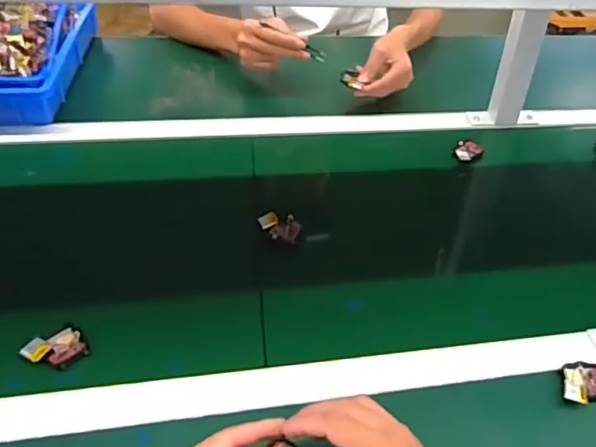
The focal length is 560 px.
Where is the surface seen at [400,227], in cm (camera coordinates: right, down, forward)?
(25.7, 0.9, 134.5)

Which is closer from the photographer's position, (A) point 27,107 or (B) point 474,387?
(B) point 474,387

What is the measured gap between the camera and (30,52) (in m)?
0.83

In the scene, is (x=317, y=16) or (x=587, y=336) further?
(x=317, y=16)

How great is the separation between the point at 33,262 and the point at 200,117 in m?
0.37

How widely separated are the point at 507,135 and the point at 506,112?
0.133ft

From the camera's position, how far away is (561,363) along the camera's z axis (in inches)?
20.92

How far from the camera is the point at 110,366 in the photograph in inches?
22.49

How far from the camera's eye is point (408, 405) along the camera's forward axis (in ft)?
1.75

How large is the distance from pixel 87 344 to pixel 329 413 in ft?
0.90

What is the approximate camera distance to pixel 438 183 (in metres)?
1.31

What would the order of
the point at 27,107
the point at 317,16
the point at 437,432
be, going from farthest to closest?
the point at 317,16 > the point at 27,107 > the point at 437,432

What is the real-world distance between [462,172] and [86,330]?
1.724 feet

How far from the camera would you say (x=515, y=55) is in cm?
76.3

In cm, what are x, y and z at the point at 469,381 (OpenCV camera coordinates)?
(17.1, 15.5, 53.5)

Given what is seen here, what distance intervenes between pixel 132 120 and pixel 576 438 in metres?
0.72

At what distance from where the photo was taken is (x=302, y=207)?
4.311ft

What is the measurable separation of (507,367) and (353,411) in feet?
0.69

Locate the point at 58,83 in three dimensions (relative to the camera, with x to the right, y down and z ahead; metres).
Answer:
(-0.329, -0.198, 0.838)

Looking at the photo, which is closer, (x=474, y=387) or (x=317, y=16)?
(x=474, y=387)

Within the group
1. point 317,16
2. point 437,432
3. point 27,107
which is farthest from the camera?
point 317,16

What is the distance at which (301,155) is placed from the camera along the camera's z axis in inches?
34.33

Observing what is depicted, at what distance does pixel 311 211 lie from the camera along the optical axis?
1327 mm
